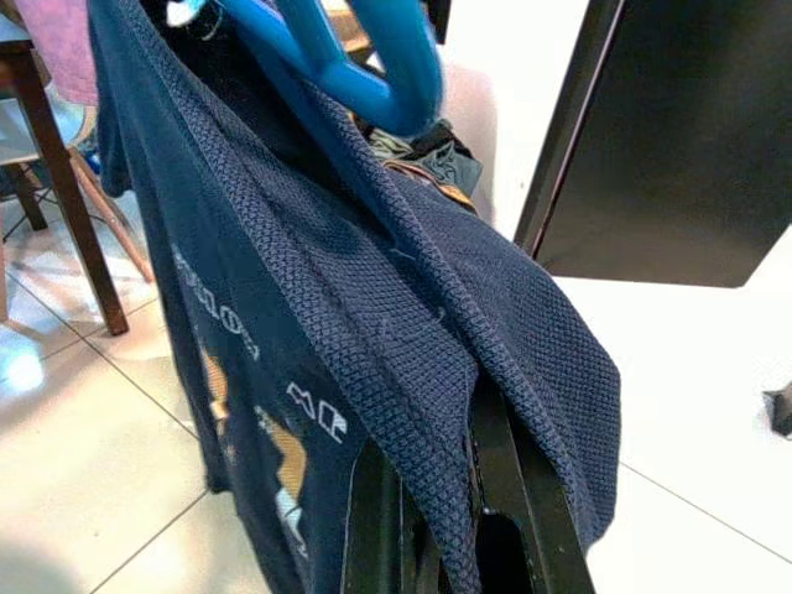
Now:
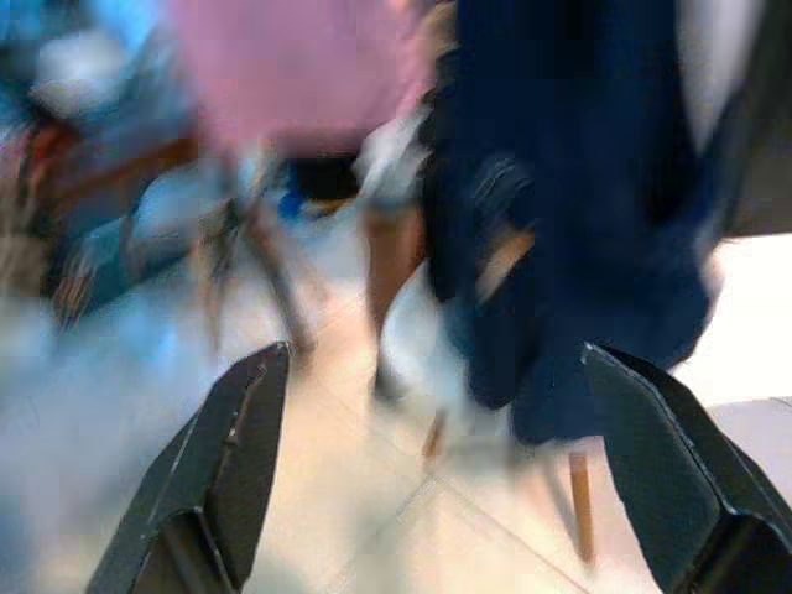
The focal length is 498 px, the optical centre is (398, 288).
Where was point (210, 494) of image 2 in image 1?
on the gripper
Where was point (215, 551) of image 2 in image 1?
on the gripper
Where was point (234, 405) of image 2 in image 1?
on the gripper
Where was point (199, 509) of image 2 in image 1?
on the gripper
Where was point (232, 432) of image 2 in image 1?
on the gripper
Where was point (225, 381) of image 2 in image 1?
on the gripper
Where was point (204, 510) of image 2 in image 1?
on the gripper
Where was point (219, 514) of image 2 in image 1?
on the gripper
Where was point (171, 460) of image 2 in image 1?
on the gripper
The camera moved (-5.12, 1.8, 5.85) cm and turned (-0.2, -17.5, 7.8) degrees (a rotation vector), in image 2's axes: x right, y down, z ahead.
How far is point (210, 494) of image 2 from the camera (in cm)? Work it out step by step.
Match in image 1: it moves with the camera, so can't triangulate
Estimated depth: about 6.9 cm
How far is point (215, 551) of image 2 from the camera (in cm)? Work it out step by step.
Match in image 1: it moves with the camera, so can't triangulate
Estimated depth: about 7.0 cm
